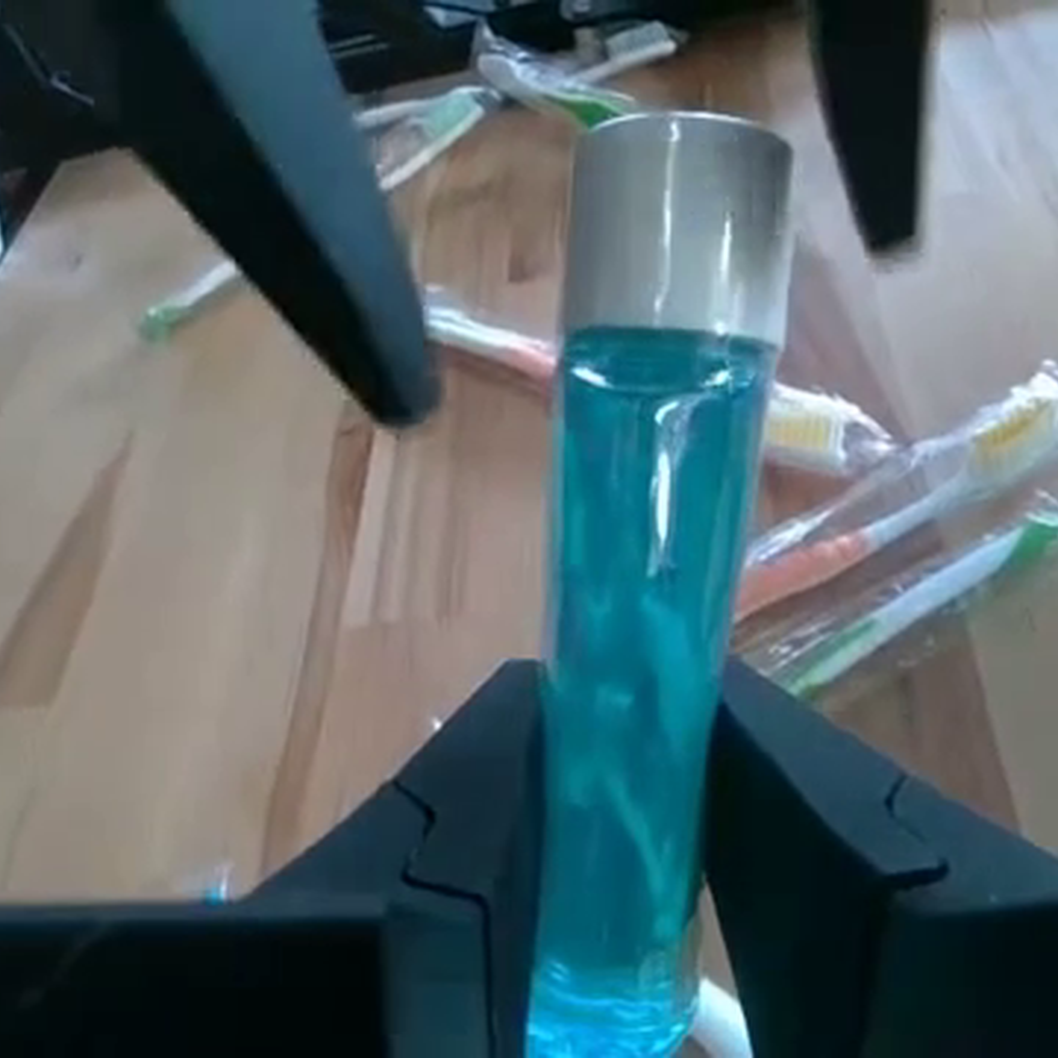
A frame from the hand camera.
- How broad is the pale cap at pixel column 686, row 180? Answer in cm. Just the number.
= 2.1
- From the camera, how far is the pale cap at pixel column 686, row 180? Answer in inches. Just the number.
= 3.4
